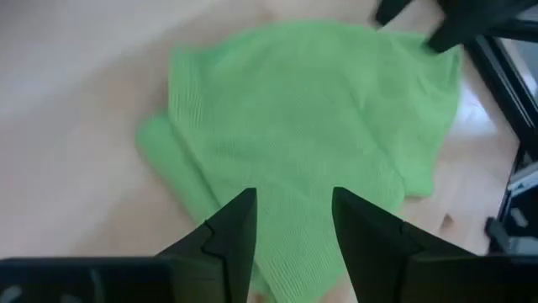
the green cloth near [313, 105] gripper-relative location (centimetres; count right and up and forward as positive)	2.6, 1.4, 14.2
